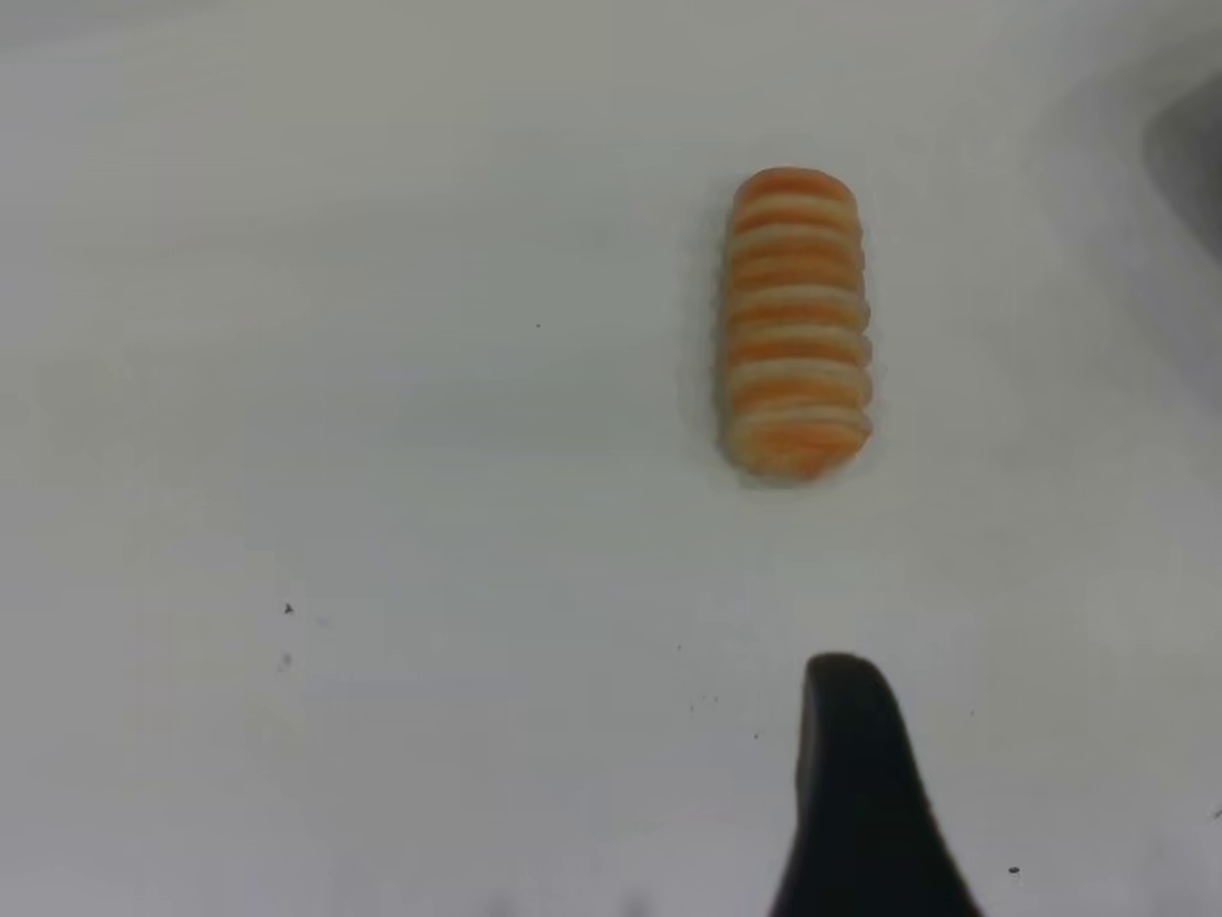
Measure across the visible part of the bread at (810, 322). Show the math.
Real span: about 6.2 cm
Opposite edges: (722, 326), (867, 320)
Apparent span = sqrt((867 - 722)^2 + (326 - 320)^2) = 145 px
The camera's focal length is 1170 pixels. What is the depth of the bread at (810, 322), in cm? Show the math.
Depth = focal length * real span / apparent span = 1170 * 6.2 / 145 = 50.0 cm
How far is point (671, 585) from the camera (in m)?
0.484
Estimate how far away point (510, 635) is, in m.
0.472
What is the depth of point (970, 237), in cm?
55.8
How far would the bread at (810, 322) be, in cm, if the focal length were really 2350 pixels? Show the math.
Depth = focal length * real span / apparent span = 2350 * 6.2 / 145 = 100.5 cm
